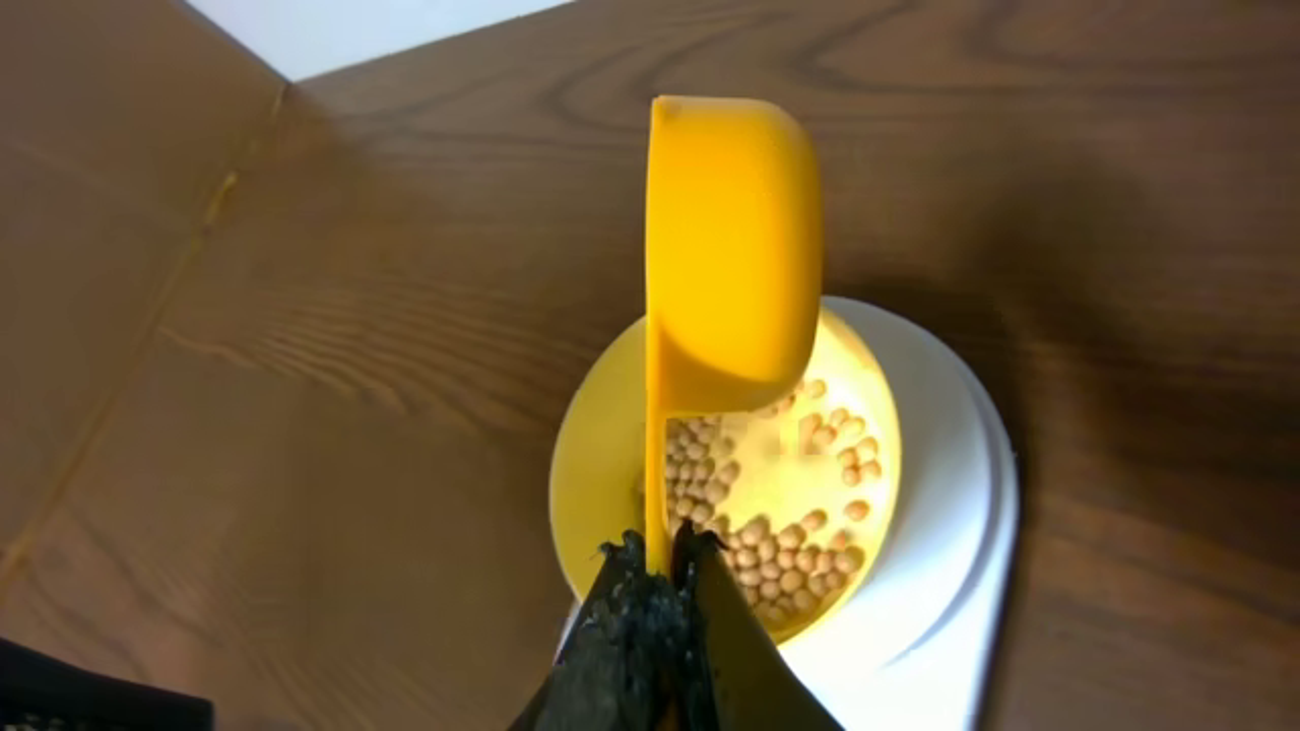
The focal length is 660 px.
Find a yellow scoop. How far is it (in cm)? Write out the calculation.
Location: (734, 242)
Endpoints: (647, 335), (814, 337)
Span in pixels = √((814 − 647)² + (337 − 335)²) = 167 px
True span ≈ 2.8 cm
Depth = focal length × true span ÷ span in pixels = 660 × 2.8 ÷ 167 = 11.1 cm
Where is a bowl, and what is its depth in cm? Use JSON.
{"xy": [573, 488], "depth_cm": 23.3}
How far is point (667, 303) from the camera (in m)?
0.10
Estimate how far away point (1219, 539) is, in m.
0.20
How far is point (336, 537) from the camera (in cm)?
41.4
